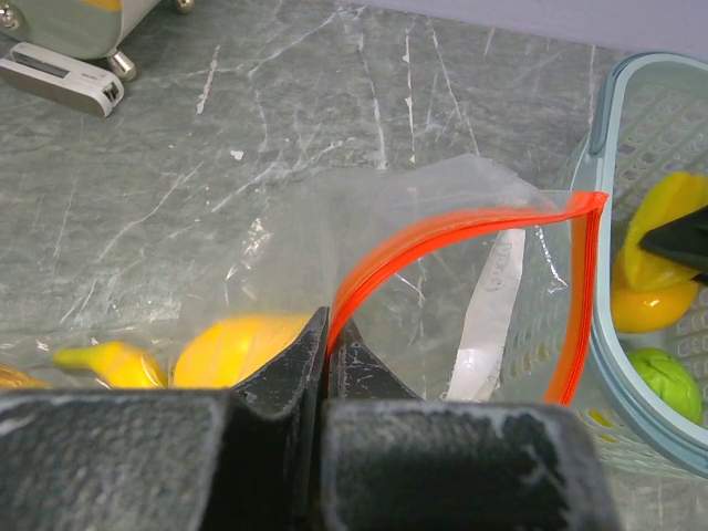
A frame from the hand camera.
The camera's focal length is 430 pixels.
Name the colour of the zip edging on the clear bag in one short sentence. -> The zip edging is bright orange-red.
How far is it from the orange-yellow mango near (239, 350) over to the spot at (220, 169) (metres)? -> 0.202
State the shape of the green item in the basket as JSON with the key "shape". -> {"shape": "round"}
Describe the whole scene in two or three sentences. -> A dark gripper holds the edge of a clear zip bag over a grey, marble-patterned surface, with yellow items seen in or behind the bag. To the right is a pale blue-green perforated basket holding yellow and green items, with another dark gripper tip reaching in. At the top left are part of a pale object with metal feet and a small light-coloured device.
Which is the more distant of the spot at (202, 43) and the orange-yellow mango near (239, 350)? -> spot at (202, 43)
Does the yellow banana near (111, 363) or the spot at (251, 118) sit farther from the camera? -> spot at (251, 118)
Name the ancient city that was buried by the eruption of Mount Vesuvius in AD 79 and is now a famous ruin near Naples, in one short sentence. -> The city was Pompeii.
